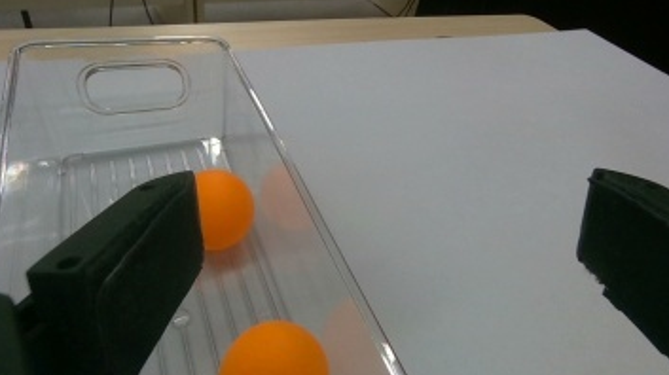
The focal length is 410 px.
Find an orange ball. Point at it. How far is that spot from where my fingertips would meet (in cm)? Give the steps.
Where the fingertips would meet: pixel (384, 188), depth: about 11.4 cm
Orange ball: pixel (224, 194), depth: about 19.6 cm
Forward = object depth - fingertip depth = 19.6 - 11.4 = 8.2 cm
Right of the fingertips: about -6.9 cm
Down from the fingertips: about 0.8 cm
Straight-line distance = sqrt(forward^2 + right^2 + down^2) = sqrt(8.2^2 + (-6.9)^2 + 0.8^2) = 10.7 cm
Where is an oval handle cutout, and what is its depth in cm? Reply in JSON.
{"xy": [124, 88], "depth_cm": 29.8}
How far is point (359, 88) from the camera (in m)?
0.36
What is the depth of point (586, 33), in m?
0.59
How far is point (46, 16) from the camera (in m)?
1.21
